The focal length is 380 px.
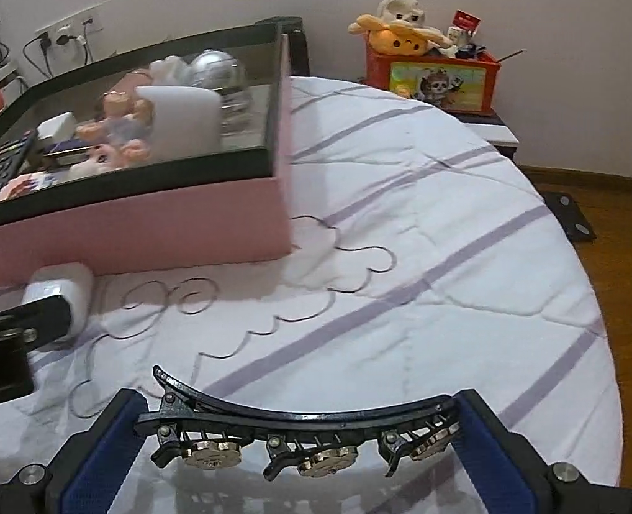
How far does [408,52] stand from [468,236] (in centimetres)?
77.7

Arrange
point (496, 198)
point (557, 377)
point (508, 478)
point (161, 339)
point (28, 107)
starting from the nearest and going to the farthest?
point (508, 478) → point (557, 377) → point (161, 339) → point (496, 198) → point (28, 107)

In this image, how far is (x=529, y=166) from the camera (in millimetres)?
1304

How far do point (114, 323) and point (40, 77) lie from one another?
1296mm

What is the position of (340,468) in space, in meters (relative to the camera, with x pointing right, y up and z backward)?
(0.007, -0.058, -0.094)

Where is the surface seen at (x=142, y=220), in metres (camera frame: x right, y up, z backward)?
(-0.076, 0.017, -0.156)

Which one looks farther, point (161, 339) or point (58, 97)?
point (58, 97)

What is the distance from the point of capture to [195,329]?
0.504ft

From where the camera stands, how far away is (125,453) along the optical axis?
0.084 metres

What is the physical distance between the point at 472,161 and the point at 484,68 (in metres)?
0.791

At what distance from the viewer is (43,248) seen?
162mm

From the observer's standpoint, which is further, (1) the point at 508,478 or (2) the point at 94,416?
(2) the point at 94,416

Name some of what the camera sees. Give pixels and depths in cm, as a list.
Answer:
- white quilt [427, 267]: 16.8 cm
- black hair clip [303, 432]: 9.3 cm
- red toy box [433, 78]: 84.4 cm

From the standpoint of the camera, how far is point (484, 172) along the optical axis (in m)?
0.214

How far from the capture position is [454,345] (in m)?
0.141

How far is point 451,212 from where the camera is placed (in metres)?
0.191

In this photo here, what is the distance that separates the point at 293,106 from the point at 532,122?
1.244 metres

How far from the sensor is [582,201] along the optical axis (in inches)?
50.46
